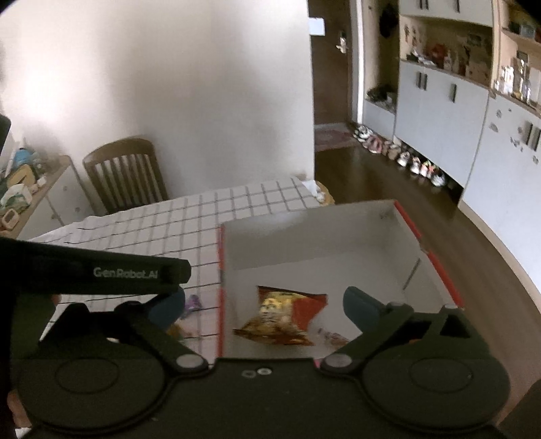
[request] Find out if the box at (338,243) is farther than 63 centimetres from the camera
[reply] no
